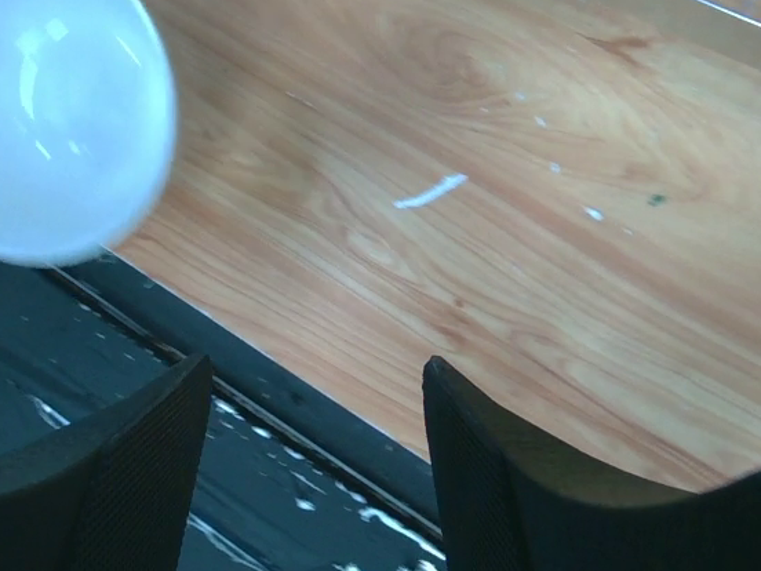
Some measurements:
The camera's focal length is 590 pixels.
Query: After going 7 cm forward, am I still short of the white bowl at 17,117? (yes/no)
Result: yes
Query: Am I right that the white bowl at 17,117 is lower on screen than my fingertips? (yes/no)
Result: no
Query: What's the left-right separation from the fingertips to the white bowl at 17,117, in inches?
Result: 4.7 in left
